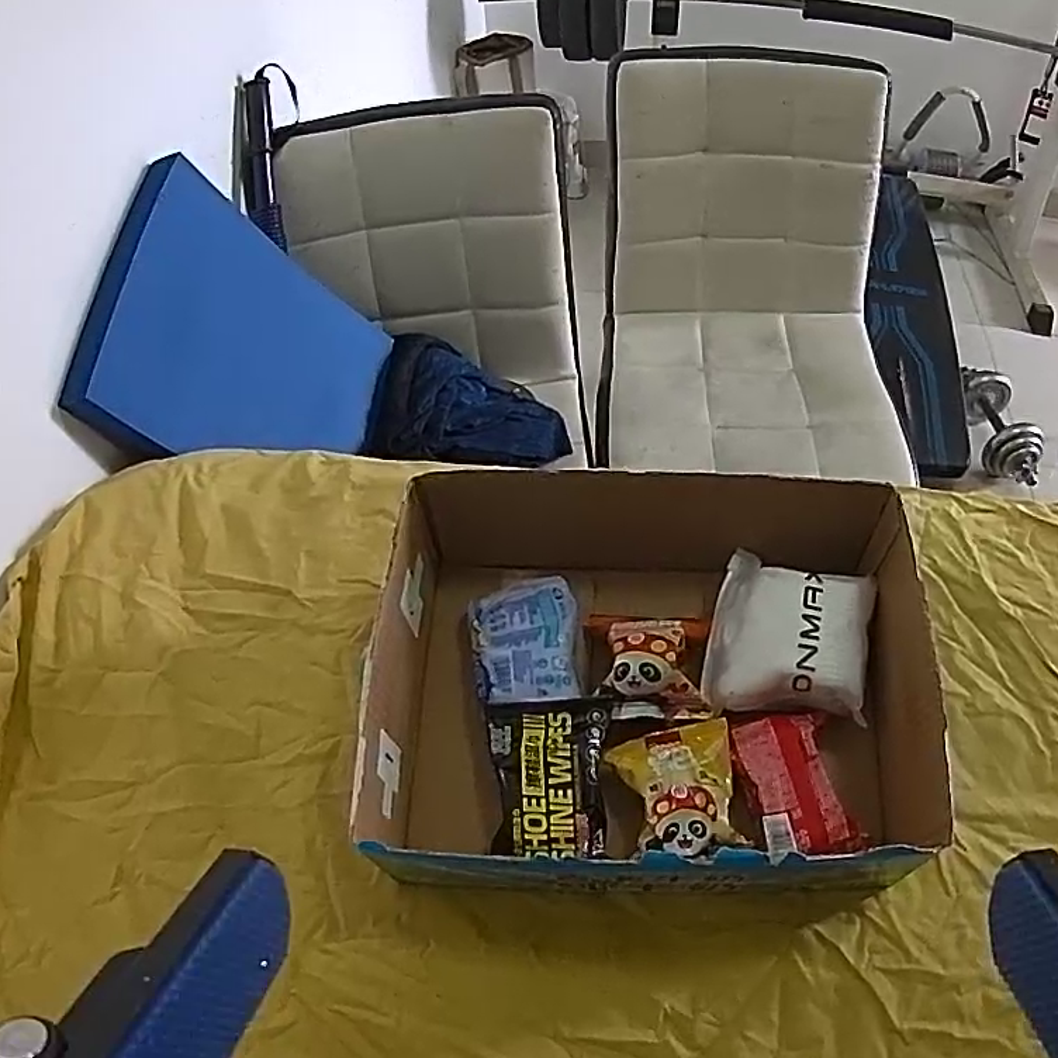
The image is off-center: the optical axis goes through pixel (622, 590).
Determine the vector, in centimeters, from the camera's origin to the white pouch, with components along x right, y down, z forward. (10.1, 2.2, 56.1)
